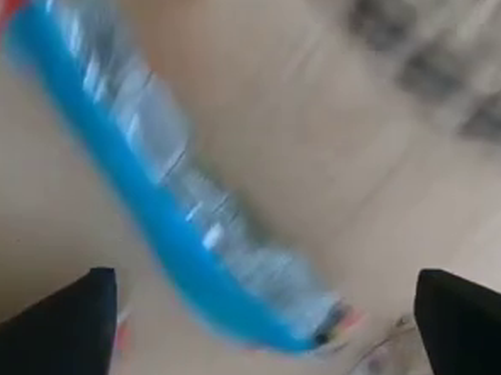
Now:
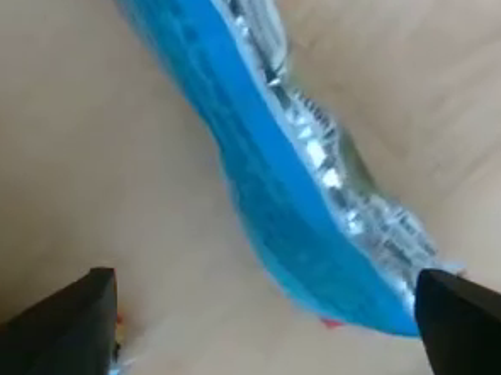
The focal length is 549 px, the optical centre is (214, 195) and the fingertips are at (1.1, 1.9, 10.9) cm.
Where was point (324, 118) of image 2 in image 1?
[222, 188]
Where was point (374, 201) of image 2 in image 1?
[264, 249]
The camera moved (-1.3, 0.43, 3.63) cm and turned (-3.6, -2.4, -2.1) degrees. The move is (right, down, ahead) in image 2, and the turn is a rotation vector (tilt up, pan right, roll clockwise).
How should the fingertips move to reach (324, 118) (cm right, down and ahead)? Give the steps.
Match in image 1: (222, 188)
Lens distortion: small
With the camera's turn undone = (222, 188) rotated by (3.6, 2.4, 2.1) degrees = (246, 154)
Disparity in x = 246 − 324 = -78 px
Pixels from centre = 246 − 214 = 32 px
Depth = (focal length × move right − pixels from centre × move ahead) ÷ disparity = (549 × (-1.3) − 32 × 3.63) ÷ (-78) = (-713.7 − 116.16) ÷ (-78) = -829.86 ÷ (-78) = 10.6 cm
Right of the camera = (x − centre x) × depth ÷ focal length = (324 − 214) × 10.6 ÷ 549 = 2.1 cm
Down from the camera = (y − centre y) × depth ÷ focal length = (118 − 195) × 10.6 ÷ 549 = -1.5 cm
From the fingertips = (right, down, depth) − fingertips = (2.1, -1.5, 10.6) − (1.1, 1.9, 10.9) = (1.0, -3.4, -0.3) cm
If I closed now, would that point be between the fingertips? no
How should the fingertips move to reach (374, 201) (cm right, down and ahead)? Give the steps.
Match in image 1: (264, 249)
Lens distortion: small
With the camera's turn undone = (264, 249) rotated by (3.6, 2.4, 2.1) degrees = (286, 217)
Disparity in x = 286 − 374 = -88 px
Pixels from centre = 286 − 214 = 72 px
Depth = (focal length × move right − pixels from centre × move ahead) ÷ disparity = (549 × (-1.3) − 72 × 3.63) ÷ (-88) = (-713.7 − 261.36) ÷ (-88) = -975.06 ÷ (-88) = 11.1 cm
Right of the camera = (x − centre x) × depth ÷ focal length = (374 − 214) × 11.1 ÷ 549 = 3.2 cm
Down from the camera = (y − centre y) × depth ÷ focal length = (201 − 195) × 11.1 ÷ 549 = 0.1 cm
From the fingertips = (right, down, depth) − fingertips = (3.2, 0.1, 11.1) − (1.1, 1.9, 10.9) = (2.1, -1.8, 0.2) cm
If I closed now, would that point be between the fingertips? maybe
